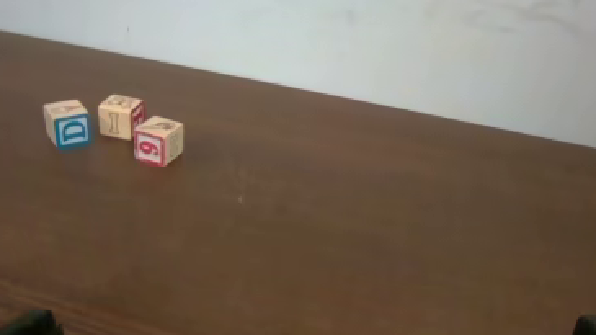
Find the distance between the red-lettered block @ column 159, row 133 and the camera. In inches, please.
about 17.6 in
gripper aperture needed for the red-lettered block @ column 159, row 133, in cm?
about 4.1 cm
